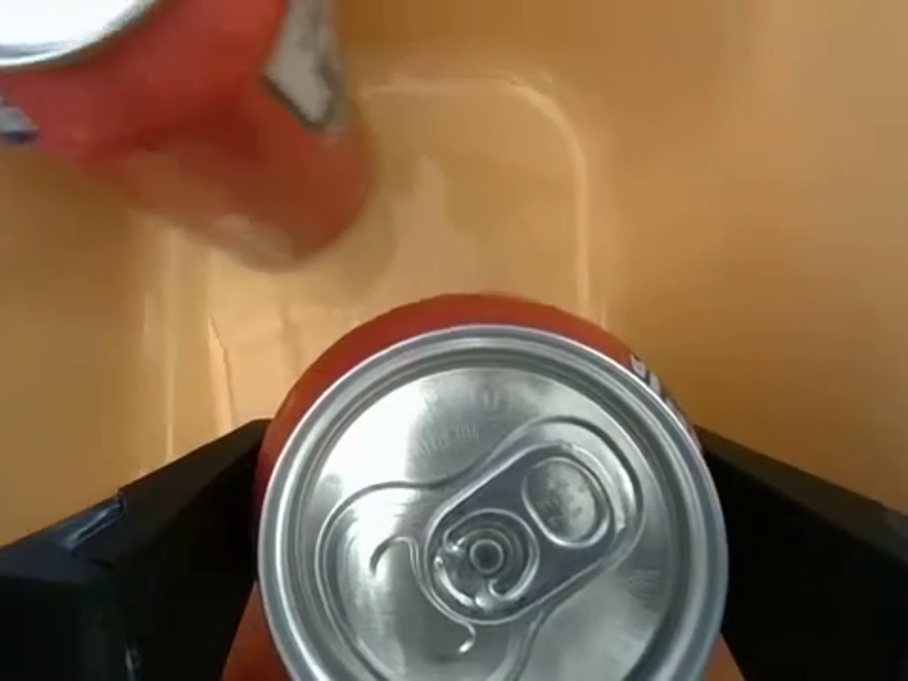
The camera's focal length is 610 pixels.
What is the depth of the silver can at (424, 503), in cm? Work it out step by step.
Real span ≈ 5.4 cm
Edges: (265, 503), (717, 503)
Span in pixels = 717 - 265 = 452 px
Depth = focal length * real span / span in pixels = 610 * 5.4 / 452 = 7.3 cm
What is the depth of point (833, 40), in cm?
10.2
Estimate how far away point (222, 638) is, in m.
0.085
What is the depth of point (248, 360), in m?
0.199
